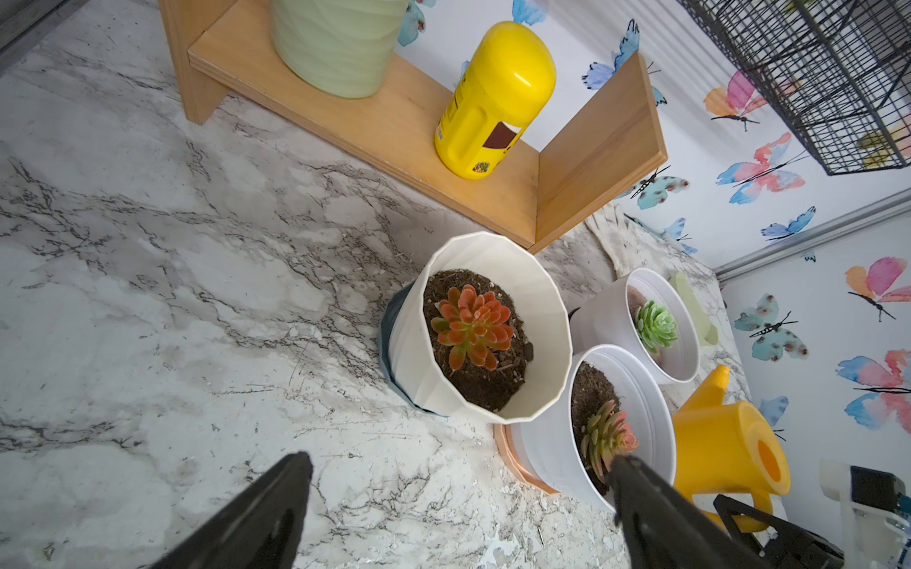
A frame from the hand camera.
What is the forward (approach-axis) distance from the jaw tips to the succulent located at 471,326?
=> 144 mm
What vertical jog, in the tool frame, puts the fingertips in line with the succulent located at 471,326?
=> down 46 mm
